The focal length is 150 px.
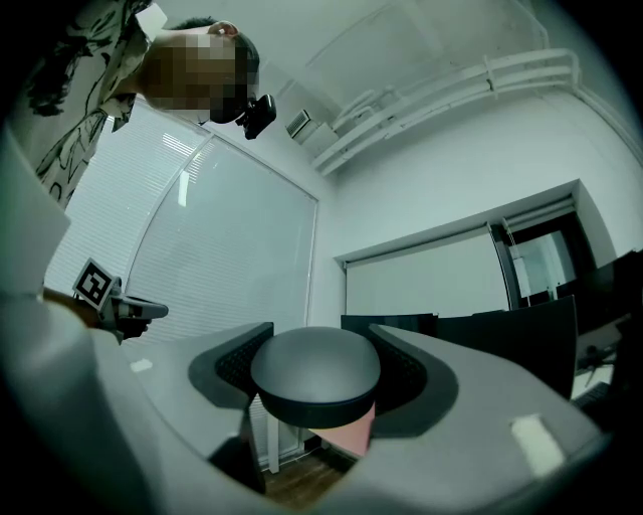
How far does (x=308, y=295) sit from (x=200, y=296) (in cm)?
77.2

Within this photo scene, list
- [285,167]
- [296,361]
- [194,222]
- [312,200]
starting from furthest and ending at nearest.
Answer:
[312,200] > [285,167] > [194,222] > [296,361]

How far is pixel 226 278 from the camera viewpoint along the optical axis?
81.5 centimetres

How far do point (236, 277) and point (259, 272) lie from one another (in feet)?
0.523

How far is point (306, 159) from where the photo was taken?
1.590m

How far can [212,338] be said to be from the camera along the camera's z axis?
6.8cm

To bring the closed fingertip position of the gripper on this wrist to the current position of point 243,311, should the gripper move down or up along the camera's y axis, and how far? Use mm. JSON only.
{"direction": "down", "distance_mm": 299}

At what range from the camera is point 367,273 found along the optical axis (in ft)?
4.406

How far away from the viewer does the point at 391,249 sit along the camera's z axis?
1.232 meters

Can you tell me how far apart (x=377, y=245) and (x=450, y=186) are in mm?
734

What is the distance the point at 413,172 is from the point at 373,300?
1.174 meters

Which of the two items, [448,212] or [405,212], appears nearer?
[448,212]

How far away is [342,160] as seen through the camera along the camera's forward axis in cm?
150.6

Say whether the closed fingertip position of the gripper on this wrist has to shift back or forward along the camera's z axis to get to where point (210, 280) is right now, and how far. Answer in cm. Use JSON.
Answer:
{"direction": "forward", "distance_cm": 63.8}

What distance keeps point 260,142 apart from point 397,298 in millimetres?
1798

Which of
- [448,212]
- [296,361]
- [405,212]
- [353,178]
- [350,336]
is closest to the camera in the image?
[296,361]

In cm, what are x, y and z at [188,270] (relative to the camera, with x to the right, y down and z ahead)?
(-72.3, 8.7, 66.7)

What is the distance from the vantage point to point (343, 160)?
1505mm

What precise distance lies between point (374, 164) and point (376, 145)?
361 mm

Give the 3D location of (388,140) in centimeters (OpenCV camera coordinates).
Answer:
(79.2, -135.0, 147.1)

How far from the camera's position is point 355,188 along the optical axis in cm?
161.2

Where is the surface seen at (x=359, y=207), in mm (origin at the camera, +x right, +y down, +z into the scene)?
(379, -468, 1474)

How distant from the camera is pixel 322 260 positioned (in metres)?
1.391

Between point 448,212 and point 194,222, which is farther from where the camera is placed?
point 448,212

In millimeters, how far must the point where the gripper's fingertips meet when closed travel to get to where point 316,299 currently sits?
1178

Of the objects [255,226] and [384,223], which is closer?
[255,226]

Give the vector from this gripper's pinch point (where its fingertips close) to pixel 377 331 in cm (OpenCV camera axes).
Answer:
(4.6, 0.1, -1.1)
